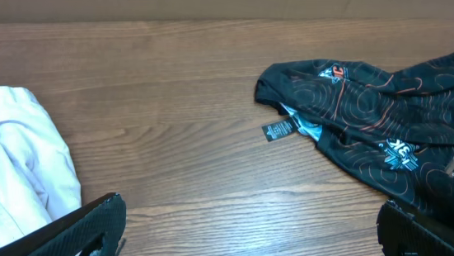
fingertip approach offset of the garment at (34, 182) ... 16.9 centimetres
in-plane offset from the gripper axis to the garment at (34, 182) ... Left: 25.4 centimetres / down: 13.4 centimetres
